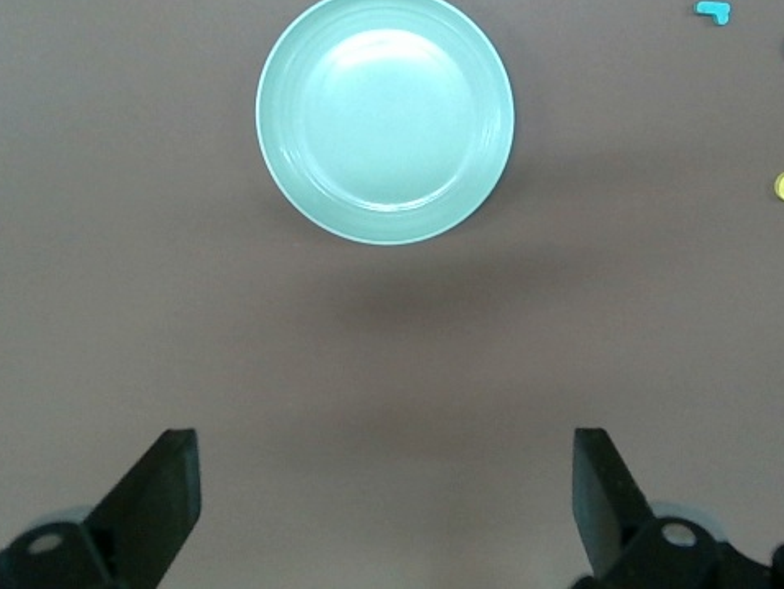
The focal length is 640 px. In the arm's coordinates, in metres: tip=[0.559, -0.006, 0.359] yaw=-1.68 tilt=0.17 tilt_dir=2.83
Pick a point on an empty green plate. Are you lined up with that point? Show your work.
Empty green plate: at (386, 115)
Where the gripper would land: (429, 169)
Error right in the image: about -0.034 m
Error up in the image: about 0.043 m
Image right, in the arm's axes = (cos(yaw), sin(yaw)) = (cos(-1.68), sin(-1.68)) = (-0.109, -0.994)
Image up, in the arm's axes = (-sin(yaw), cos(yaw)) = (0.994, -0.109)
Move = error right * image right + error up * image up = -0.034 * (-0.109, -0.994) + 0.043 * (0.994, -0.109) = (0.046, 0.029) m
Goal = tip + move = (0.559, -0.006) + (0.046, 0.029) = (0.605, 0.023) m
Distance to move = sqrt(0.046^2 + 0.029^2) = 0.054 m
Lined up (within 0.02 m)? 0.054 >= 0.02, so no
